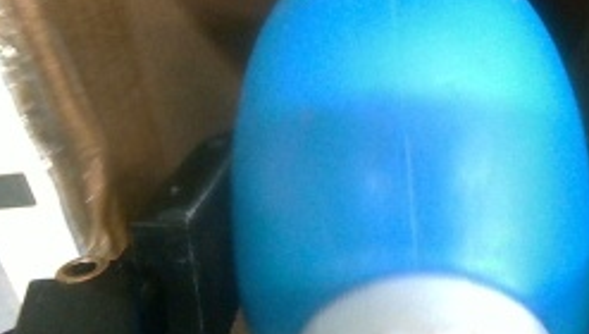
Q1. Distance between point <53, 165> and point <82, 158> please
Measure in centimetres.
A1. around 0.4 centimetres

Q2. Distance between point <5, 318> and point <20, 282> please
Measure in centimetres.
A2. around 107.2 centimetres

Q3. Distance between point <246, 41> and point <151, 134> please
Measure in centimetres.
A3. around 7.9 centimetres

